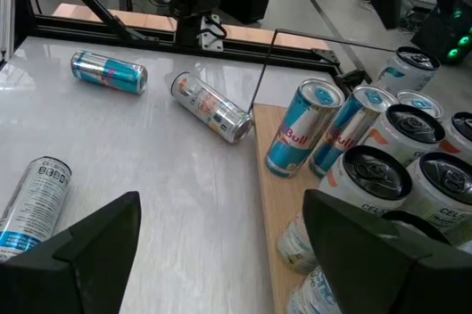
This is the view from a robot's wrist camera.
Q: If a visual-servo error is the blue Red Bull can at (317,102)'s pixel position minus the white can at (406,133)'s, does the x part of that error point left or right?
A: Left.
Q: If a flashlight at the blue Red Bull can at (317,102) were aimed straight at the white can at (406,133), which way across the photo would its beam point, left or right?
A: Right.
